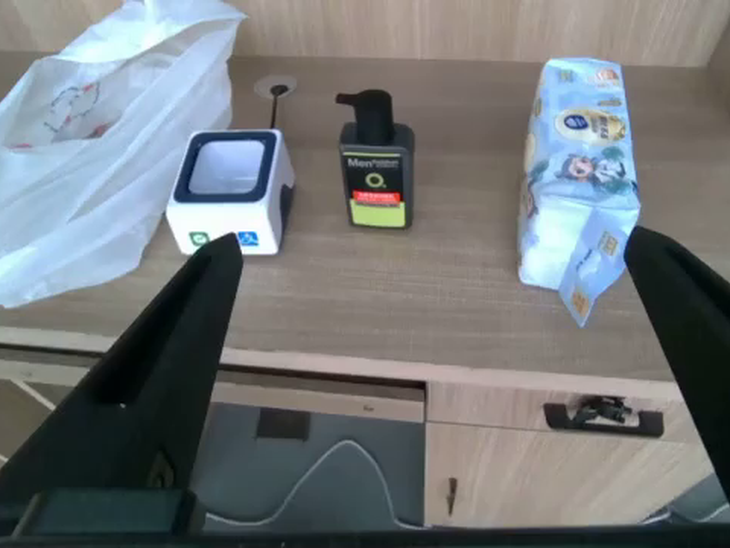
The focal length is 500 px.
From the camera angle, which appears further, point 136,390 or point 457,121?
point 457,121

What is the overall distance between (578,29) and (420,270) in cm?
44.7

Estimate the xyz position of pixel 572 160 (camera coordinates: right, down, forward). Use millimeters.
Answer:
(167, -91, 388)

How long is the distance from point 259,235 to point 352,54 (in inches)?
15.37

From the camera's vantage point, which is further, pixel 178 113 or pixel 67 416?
pixel 178 113

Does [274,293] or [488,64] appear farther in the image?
[488,64]

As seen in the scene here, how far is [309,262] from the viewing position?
47.5cm

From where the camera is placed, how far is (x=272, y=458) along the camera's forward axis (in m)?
1.074

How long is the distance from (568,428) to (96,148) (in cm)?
50.2

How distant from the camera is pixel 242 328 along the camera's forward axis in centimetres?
43.4

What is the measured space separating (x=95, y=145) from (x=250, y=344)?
22.5 cm

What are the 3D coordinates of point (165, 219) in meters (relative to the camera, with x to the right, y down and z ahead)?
(-0.203, -0.055, 0.517)

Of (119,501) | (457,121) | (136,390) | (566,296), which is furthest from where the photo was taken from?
(457,121)

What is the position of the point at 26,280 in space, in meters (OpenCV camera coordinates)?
(-0.288, 0.006, 0.437)

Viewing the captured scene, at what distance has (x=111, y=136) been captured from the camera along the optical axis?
46.3cm

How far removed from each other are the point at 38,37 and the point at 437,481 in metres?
0.873

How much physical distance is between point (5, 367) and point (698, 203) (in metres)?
0.781

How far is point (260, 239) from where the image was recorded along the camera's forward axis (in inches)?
18.31

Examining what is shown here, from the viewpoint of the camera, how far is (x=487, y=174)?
0.538 metres

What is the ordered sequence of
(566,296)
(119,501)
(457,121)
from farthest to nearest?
(457,121)
(566,296)
(119,501)

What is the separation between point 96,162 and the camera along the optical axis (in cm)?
44.9

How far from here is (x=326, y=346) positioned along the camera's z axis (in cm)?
41.9

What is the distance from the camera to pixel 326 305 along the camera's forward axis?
17.49 inches
